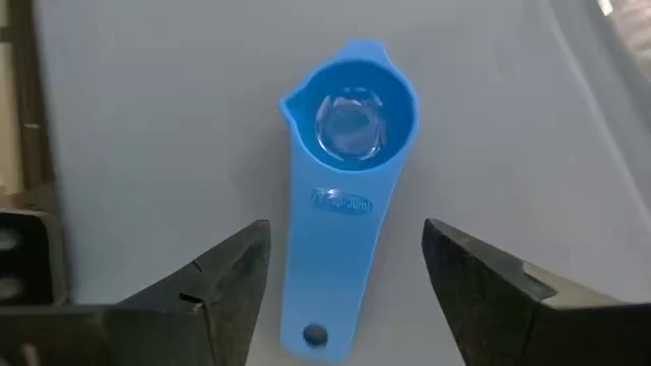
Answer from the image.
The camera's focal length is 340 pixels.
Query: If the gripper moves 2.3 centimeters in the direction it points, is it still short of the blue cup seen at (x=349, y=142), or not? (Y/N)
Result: Y
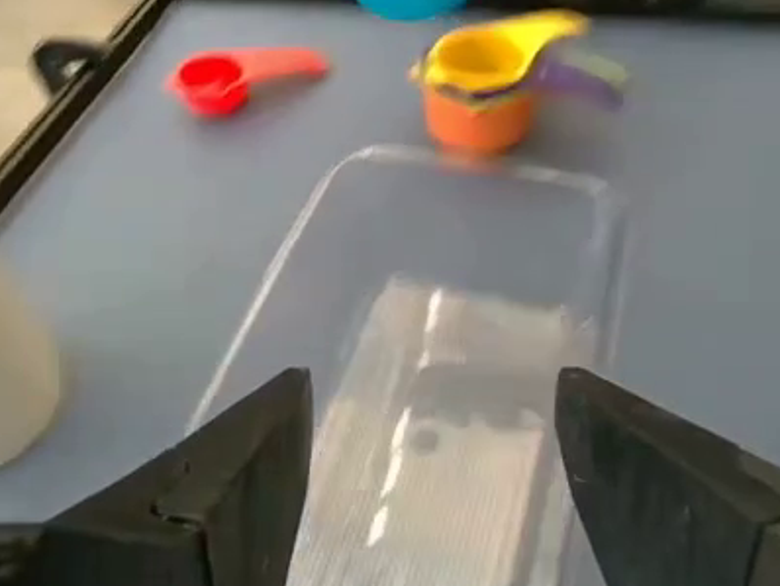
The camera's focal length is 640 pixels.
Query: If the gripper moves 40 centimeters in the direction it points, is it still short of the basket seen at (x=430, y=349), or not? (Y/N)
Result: N
